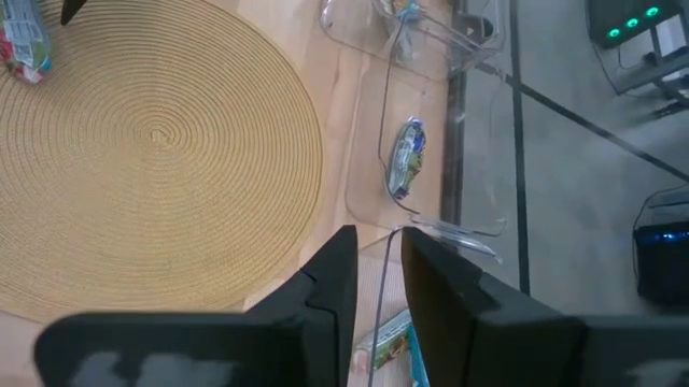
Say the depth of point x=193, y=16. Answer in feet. 1.3 ft
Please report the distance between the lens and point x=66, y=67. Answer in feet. 1.1 ft
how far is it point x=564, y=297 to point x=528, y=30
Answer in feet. 5.8 ft
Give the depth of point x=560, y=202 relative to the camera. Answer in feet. 6.8 ft
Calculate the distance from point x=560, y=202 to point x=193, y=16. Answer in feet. 7.3 ft
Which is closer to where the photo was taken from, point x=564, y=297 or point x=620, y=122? point x=564, y=297
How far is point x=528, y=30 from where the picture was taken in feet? 7.8 ft
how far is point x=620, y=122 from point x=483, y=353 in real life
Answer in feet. 11.1 ft
